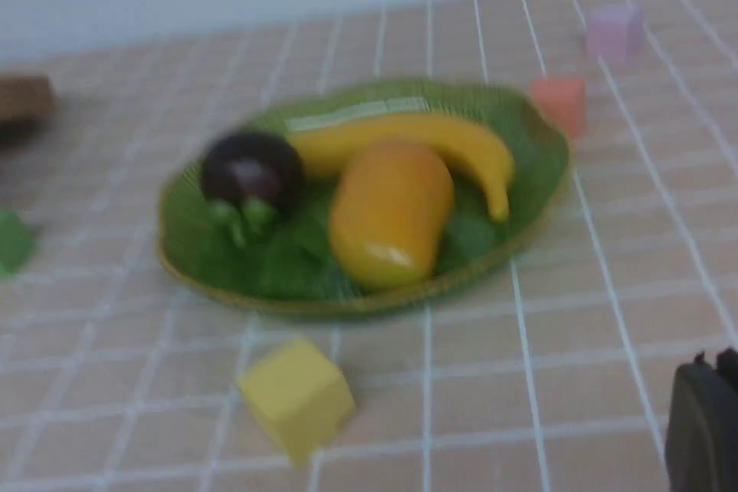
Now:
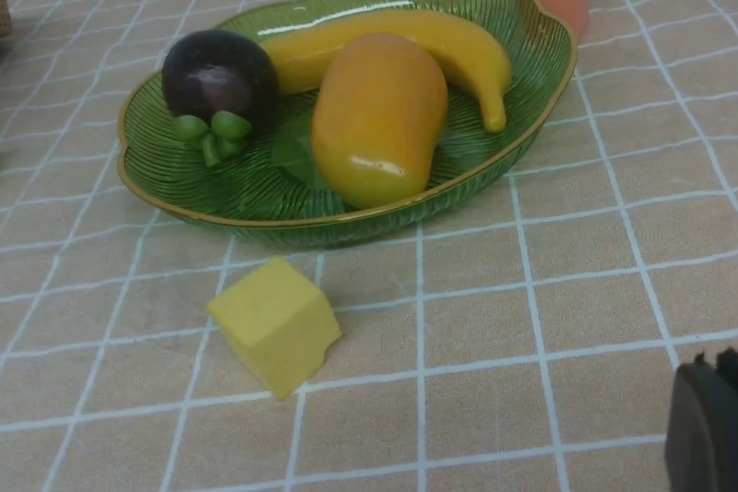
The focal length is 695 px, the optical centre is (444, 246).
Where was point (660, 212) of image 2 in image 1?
[648, 302]
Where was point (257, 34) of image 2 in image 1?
[284, 125]
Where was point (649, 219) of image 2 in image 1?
[637, 307]
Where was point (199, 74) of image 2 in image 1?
[234, 168]
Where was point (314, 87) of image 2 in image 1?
[334, 173]
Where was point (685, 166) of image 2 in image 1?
[670, 261]
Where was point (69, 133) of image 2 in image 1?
[104, 209]
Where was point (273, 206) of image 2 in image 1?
[294, 283]
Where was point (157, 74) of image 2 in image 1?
[195, 165]
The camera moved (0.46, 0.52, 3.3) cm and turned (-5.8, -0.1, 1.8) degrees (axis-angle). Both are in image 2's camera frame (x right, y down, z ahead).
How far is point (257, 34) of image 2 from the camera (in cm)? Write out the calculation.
In image 1: (284, 125)
Lens distortion: small
Without the rotation = (284, 125) rotated by (5.8, 0.1, -1.8) degrees = (277, 56)
Shift in y = 56 - 34 = 22 px
Pixels from centre = 56 - 246 = -190 px
Depth = (focal length · move down - pixels from centre · move ahead) / shift = (695 · 0.52 - (-190) · 3.3) / 22 = (361.4 - (-627)) / 22 = 988.4 / 22 = 44.9 cm
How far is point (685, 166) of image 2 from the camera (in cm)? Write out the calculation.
In image 1: (670, 261)
Lens distortion: small
Without the rotation = (670, 261) rotated by (5.8, 0.1, -1.8) degrees = (671, 183)
Shift in y = 183 - 166 = 17 px
Pixels from centre = 183 - 246 = -63 px
Depth = (focal length · move down - pixels from centre · move ahead) / shift = (695 · 0.52 - (-63) · 3.3) / 17 = (361.4 - (-207.9)) / 17 = 569.3 / 17 = 33.5 cm
